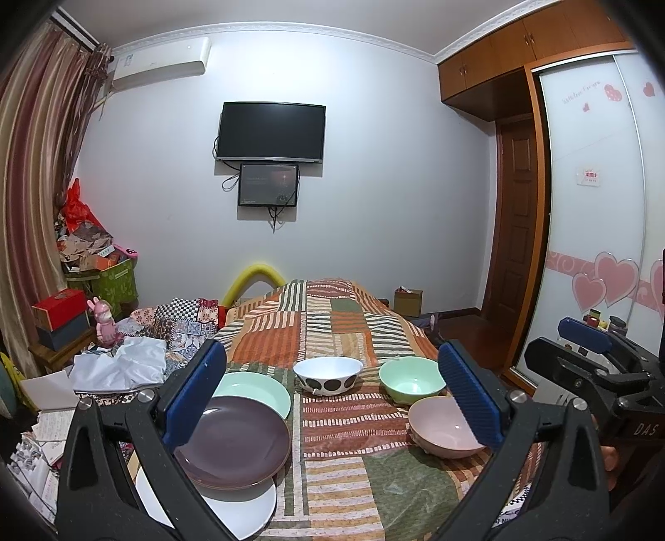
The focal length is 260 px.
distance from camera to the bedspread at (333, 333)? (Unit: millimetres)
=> The depth is 764 millimetres.
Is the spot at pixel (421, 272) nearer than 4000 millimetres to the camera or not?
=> Yes.
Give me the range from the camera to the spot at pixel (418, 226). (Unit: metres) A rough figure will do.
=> About 2.02 metres from the camera.
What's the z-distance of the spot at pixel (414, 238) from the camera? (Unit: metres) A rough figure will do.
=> Roughly 2.03 metres.
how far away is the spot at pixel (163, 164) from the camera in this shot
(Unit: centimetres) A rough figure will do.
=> The camera is 143 centimetres from the spot at pixel (163, 164).
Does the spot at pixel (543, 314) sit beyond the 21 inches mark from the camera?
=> Yes.
